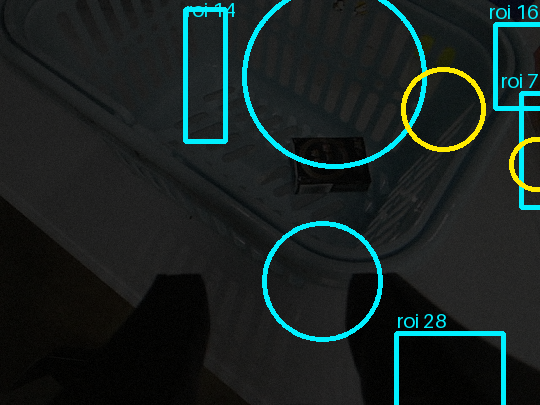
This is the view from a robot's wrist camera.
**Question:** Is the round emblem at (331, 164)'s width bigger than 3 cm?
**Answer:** Yes

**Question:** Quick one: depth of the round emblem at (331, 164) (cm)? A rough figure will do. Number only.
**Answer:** 40

